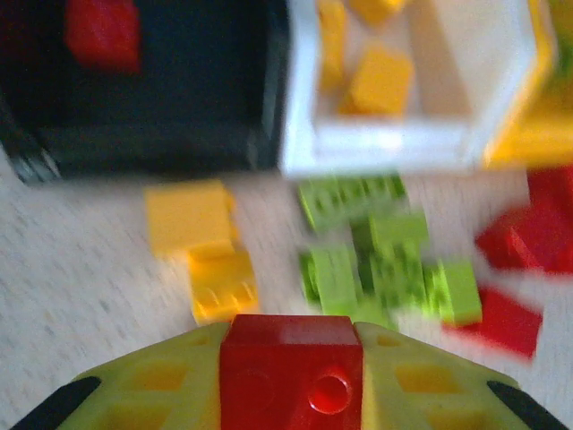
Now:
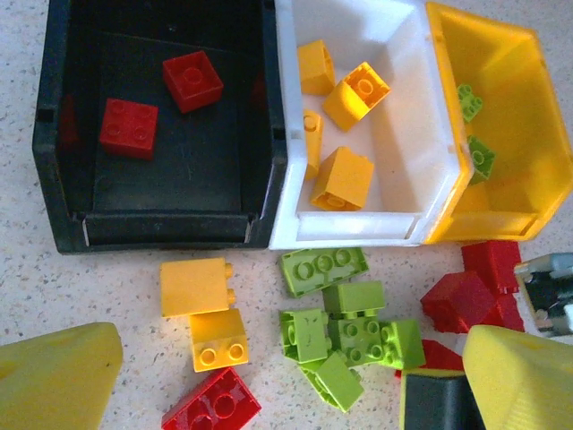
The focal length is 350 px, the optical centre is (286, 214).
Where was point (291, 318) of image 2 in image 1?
[310, 254]
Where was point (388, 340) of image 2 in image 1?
[433, 284]
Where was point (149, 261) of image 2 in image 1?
[140, 194]
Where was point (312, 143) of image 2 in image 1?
[333, 40]
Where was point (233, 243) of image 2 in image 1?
[233, 163]
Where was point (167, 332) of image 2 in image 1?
[165, 275]
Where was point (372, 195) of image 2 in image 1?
[410, 107]
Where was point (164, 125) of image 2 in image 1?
[150, 32]
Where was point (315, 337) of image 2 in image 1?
[341, 276]
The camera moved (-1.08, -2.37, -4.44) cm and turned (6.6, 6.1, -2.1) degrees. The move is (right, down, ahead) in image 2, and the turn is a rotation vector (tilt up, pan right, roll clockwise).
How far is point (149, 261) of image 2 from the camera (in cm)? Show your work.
In image 1: (140, 194)
Lens distortion: small
Without the rotation = (140, 194) rotated by (-6.6, -6.1, 2.1) degrees = (94, 228)
Disparity in x = 94 − 149 = -55 px
Pixels from centre = 94 − 286 = -192 px
Depth = (focal length × move right − pixels from centre × move ahead) ÷ disparity = (350 × (-1.08) − (-192) × (-4.44)) ÷ (-55) = (-378 − 852.48) ÷ (-55) = -1230.48 ÷ (-55) = 22.4 cm
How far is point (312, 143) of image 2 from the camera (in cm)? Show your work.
In image 1: (333, 40)
Lens distortion: small
Without the rotation = (333, 40) rotated by (-6.6, -6.1, 2.1) degrees = (299, 90)
Disparity in y = 90 − 143 = -53 px
Pixels from centre = 90 − 214 = -124 px
Depth = (focal length × move down − pixels from centre × move ahead) ÷ disparity = (350 × (-2.37) − (-124) × (-4.44)) ÷ (-53) = (-829.5 − 550.56) ÷ (-53) = -1380.06 ÷ (-53) = 26.0 cm
